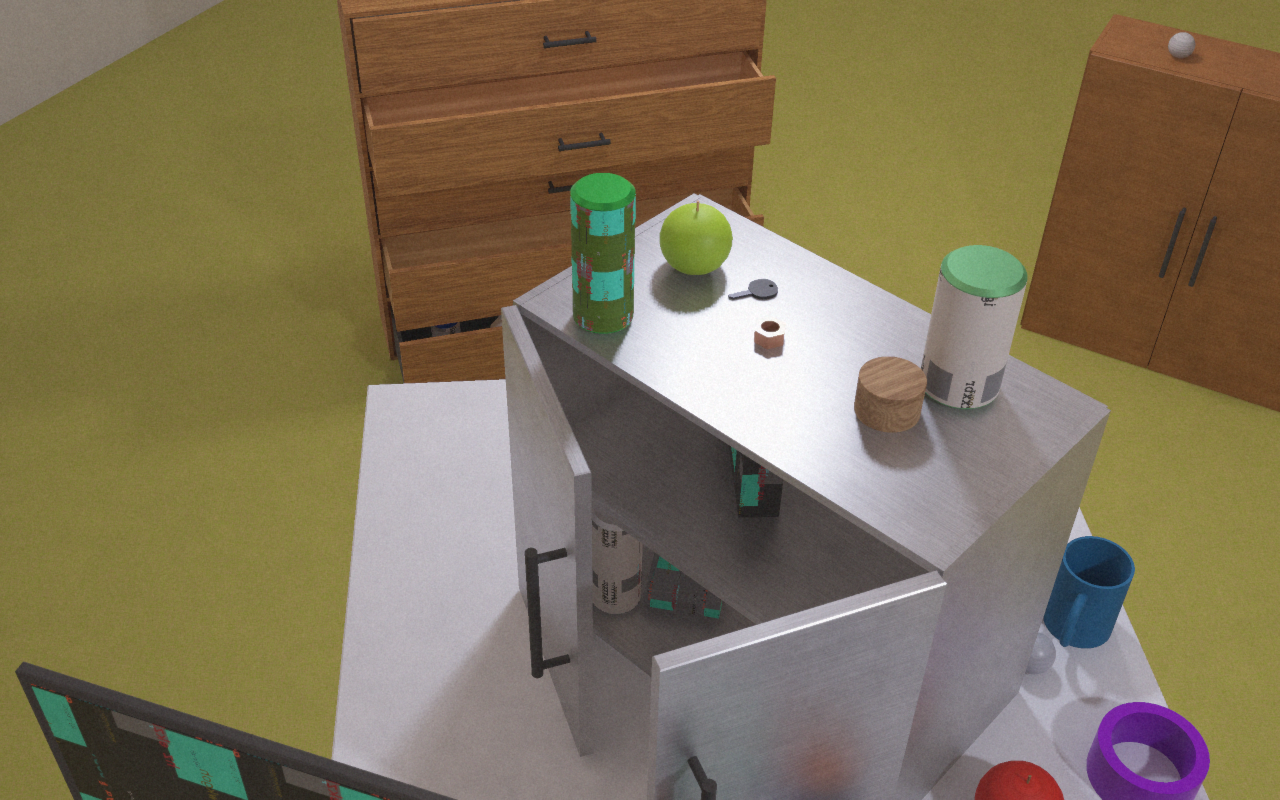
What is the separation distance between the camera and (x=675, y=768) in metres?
1.010

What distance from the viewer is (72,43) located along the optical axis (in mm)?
3827

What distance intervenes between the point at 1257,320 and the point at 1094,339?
342 millimetres

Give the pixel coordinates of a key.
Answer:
[758, 290]

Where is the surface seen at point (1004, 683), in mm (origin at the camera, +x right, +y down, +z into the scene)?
(346, 269, 1312)

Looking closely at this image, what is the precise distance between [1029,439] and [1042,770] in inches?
13.09

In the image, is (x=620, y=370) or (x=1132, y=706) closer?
(x=620, y=370)

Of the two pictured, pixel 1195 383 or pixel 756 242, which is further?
pixel 1195 383

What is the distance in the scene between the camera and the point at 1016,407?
3.702 feet

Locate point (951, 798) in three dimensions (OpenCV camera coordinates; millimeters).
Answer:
(290, 371, 1288)

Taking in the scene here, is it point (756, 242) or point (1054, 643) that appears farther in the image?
point (1054, 643)

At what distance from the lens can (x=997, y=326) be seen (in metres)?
1.065

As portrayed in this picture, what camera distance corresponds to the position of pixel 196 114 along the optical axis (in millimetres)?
3767

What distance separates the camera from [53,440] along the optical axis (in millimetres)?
2800

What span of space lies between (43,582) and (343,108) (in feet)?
5.694

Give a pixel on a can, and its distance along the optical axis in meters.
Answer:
[972, 325], 1.064 meters

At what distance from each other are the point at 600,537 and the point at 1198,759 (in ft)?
1.941

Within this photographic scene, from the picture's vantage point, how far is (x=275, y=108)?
12.462 feet

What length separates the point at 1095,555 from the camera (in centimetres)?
142.5
